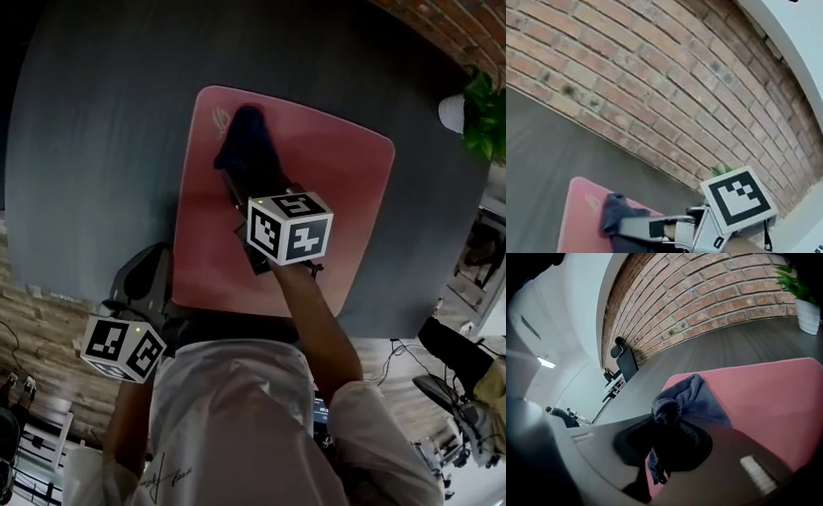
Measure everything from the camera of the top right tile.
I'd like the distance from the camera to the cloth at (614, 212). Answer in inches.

9.3 in.

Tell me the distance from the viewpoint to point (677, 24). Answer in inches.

24.6 in.

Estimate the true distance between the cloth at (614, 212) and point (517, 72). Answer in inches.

22.8 in.

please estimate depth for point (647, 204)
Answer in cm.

42.4 cm.

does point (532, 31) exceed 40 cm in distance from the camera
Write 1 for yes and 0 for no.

1

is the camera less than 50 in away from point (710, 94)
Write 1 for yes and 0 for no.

1

